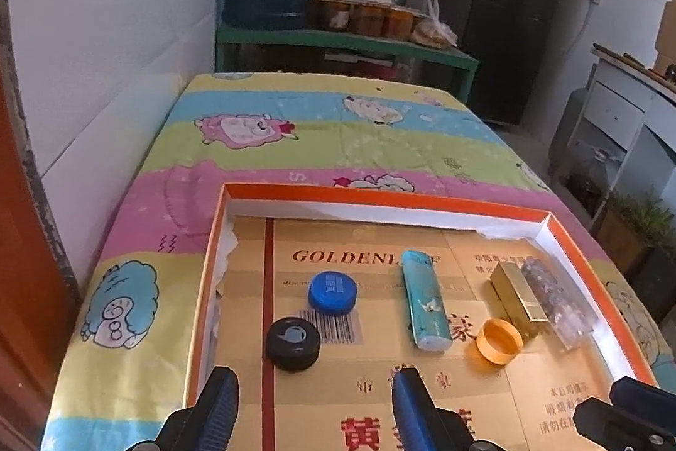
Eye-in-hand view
If I put my fingers on the right side of the teal lighter, from the camera's view, are they between the teal lighter and the black cap at pixel (x=293, y=343)? Answer: No.
Poking the teal lighter so it drifts away from the black cap at pixel (x=293, y=343): left or right side, as the camera sees it? Answer: Left.
Nudge the blue cap at pixel (x=332, y=292) a little leftward in the picture: are the orange cap at pixel (x=499, y=340) and the blue cap at pixel (x=332, y=292) then closer together or further apart? Answer: Further apart.
